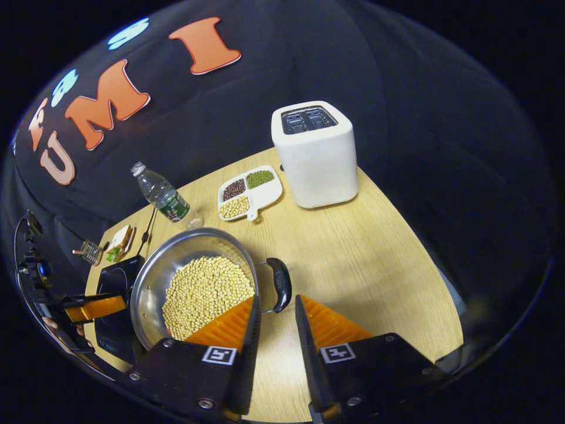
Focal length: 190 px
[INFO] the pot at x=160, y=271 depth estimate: 30.0 centimetres
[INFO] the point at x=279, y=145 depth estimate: 25.9 centimetres
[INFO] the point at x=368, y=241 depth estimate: 27.4 centimetres
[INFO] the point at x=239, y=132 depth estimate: 56.3 centimetres
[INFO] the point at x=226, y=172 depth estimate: 58.6 centimetres
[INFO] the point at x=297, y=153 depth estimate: 26.2 centimetres
